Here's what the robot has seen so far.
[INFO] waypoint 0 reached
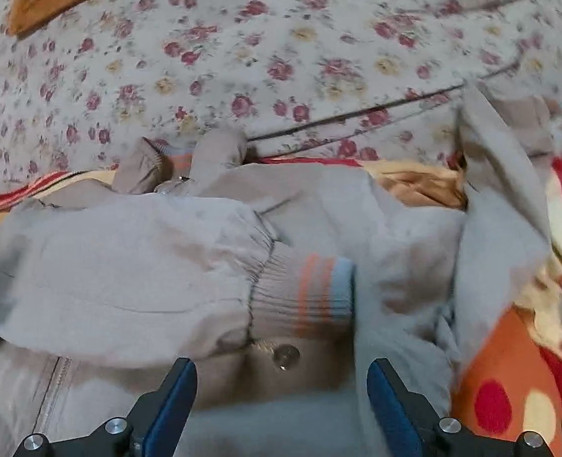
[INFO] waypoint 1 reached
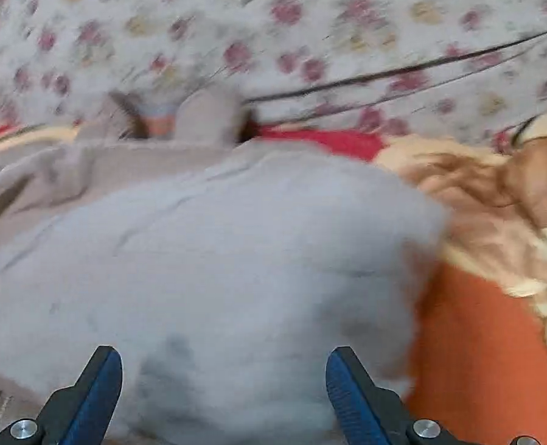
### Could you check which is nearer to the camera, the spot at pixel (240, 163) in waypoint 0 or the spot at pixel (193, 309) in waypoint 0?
The spot at pixel (193, 309) in waypoint 0, it seems.

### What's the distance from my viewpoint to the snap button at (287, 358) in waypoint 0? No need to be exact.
Around 145 mm.

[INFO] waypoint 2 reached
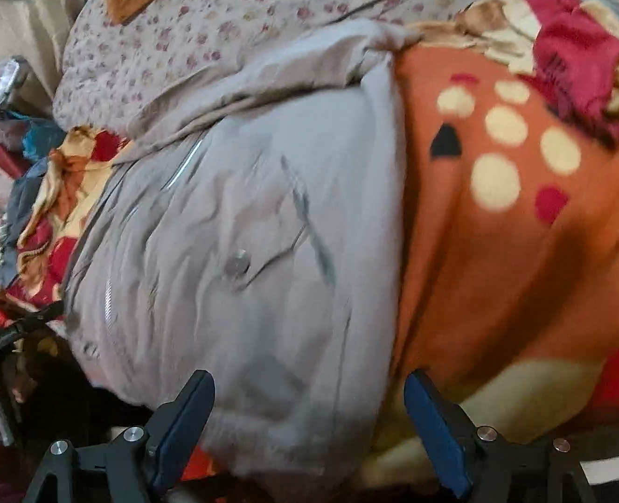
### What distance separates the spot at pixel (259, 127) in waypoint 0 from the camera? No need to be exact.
I'd estimate 335 mm.

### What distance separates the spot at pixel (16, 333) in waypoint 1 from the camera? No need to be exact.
Estimated at 160 mm.

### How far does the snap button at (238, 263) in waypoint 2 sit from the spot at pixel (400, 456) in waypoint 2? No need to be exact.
Roughly 133 mm in a straight line.

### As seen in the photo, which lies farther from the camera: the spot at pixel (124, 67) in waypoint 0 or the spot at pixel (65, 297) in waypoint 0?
I'd go with the spot at pixel (124, 67) in waypoint 0.

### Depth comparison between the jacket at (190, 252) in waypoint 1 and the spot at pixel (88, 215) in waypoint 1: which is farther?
My answer is the spot at pixel (88, 215) in waypoint 1.

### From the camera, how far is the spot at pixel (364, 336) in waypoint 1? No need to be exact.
It's roughly 144 mm from the lens.

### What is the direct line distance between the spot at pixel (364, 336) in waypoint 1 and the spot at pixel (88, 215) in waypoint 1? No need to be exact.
172 mm

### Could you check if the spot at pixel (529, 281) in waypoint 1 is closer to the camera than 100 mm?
no

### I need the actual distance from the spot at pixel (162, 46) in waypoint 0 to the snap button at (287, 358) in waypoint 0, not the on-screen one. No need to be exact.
Straight line: 390 mm.

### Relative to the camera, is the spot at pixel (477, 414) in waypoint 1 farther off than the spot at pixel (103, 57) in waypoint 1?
no

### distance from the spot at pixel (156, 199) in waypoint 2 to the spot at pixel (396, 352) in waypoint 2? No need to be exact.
Just about 227 mm.

